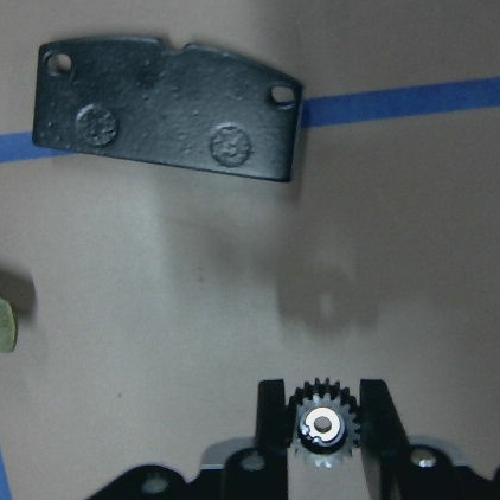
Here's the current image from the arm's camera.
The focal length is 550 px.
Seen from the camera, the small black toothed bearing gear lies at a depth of 144 millimetres.
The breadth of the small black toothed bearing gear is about 17 millimetres.
